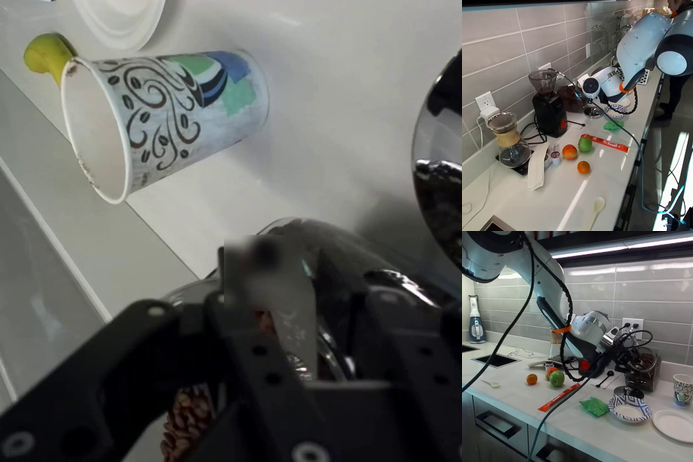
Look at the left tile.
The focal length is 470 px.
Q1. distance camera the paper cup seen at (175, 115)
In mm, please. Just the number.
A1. 263

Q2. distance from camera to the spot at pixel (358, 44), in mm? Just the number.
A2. 246

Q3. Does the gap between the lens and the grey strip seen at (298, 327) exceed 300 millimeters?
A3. no

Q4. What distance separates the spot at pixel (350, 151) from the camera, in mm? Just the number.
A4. 275

